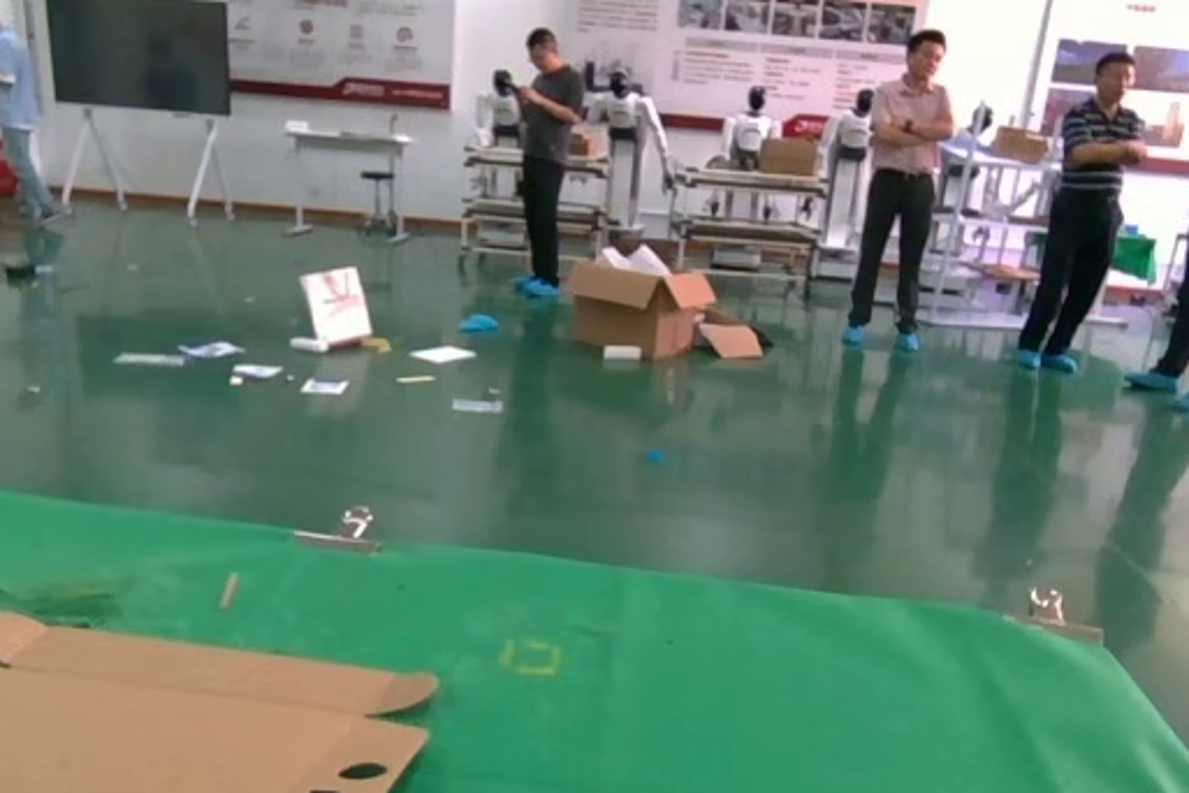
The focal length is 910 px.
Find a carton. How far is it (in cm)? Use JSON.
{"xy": [622, 307], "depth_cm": 425.5}
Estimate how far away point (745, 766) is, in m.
0.543
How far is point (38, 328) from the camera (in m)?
3.818
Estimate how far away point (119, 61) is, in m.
5.574
